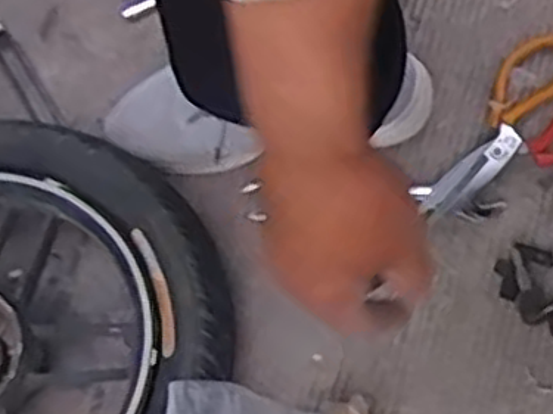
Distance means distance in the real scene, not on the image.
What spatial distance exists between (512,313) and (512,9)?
272 millimetres

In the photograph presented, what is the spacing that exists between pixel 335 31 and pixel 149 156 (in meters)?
0.421

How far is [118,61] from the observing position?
2.630 ft

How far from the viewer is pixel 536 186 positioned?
27.49 inches

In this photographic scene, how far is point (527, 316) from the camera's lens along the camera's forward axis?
0.660 metres

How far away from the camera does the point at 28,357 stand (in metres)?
0.672

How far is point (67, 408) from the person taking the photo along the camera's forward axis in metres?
0.703

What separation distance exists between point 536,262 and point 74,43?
424 millimetres

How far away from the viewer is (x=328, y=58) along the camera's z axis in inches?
13.85

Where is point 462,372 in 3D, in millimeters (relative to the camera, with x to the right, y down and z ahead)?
(141, 127, 669)

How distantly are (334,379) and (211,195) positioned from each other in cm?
18.1

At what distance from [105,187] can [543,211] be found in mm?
332

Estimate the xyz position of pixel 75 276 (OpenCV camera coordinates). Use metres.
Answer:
(-0.149, 0.055, 0.755)

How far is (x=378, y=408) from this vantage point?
66.8cm

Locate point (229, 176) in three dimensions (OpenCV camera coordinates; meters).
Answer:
(-0.034, -0.024, 0.752)

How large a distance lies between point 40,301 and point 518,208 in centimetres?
37.8

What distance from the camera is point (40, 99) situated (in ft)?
2.591

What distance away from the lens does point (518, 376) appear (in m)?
0.655
